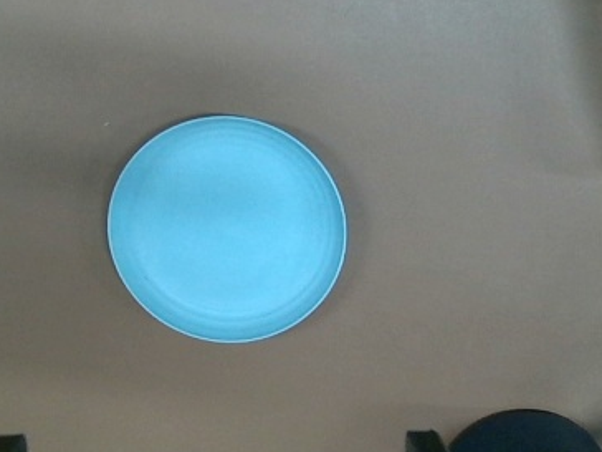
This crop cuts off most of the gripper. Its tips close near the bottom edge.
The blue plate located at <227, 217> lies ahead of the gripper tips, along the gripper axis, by 0.387 m.
